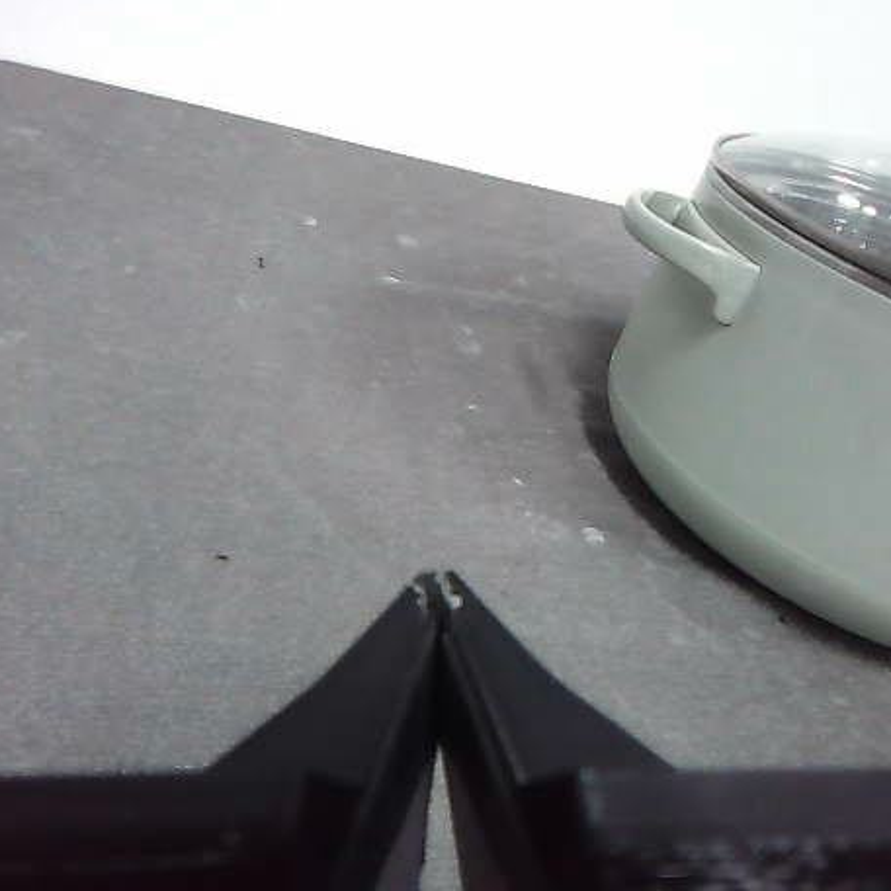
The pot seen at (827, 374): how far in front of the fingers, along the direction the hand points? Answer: Roughly 180 mm ahead of the tips.
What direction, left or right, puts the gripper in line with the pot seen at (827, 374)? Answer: Right, judging by the image.
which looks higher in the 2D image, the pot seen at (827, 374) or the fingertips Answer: The pot seen at (827, 374) is higher in the 2D image.
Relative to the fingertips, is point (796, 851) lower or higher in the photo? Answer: In the photo, point (796, 851) appears lower than the fingertips.
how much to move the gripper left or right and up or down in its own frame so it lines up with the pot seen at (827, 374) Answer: It's 135 mm right and 20 mm down in the gripper's frame.
